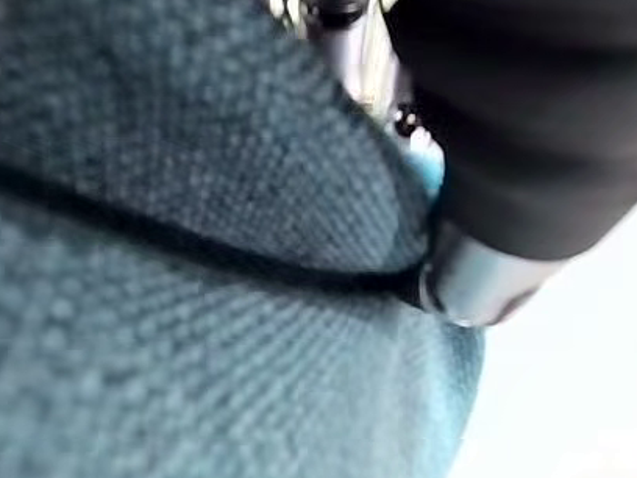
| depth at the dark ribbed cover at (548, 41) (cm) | 4.9 |
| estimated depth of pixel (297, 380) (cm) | 7.0 |
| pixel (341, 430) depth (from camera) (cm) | 7.5 |
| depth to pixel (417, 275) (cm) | 8.6 |
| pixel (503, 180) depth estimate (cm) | 6.2 |
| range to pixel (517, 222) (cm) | 6.7 |
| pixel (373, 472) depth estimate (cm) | 8.1 |
